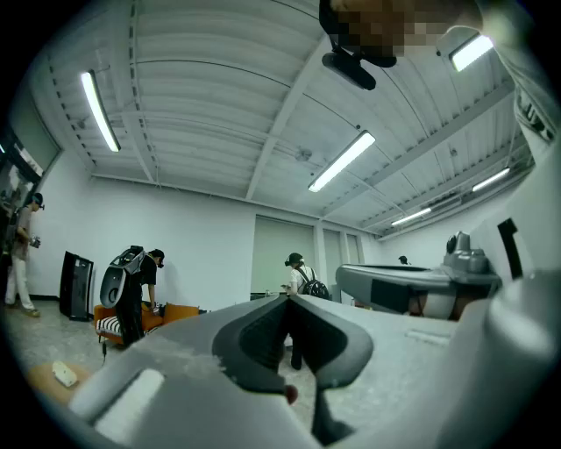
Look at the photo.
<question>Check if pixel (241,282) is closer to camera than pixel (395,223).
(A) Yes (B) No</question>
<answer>A</answer>
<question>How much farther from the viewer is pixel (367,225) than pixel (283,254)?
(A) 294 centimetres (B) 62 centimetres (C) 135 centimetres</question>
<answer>B</answer>
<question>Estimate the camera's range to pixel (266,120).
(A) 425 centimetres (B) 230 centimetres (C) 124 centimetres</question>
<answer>C</answer>
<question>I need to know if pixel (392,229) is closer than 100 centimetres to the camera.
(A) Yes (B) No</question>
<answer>B</answer>
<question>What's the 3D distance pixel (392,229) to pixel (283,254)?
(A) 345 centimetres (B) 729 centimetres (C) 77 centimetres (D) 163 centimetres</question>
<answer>A</answer>
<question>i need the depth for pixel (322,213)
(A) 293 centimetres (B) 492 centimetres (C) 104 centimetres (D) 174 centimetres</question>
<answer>A</answer>
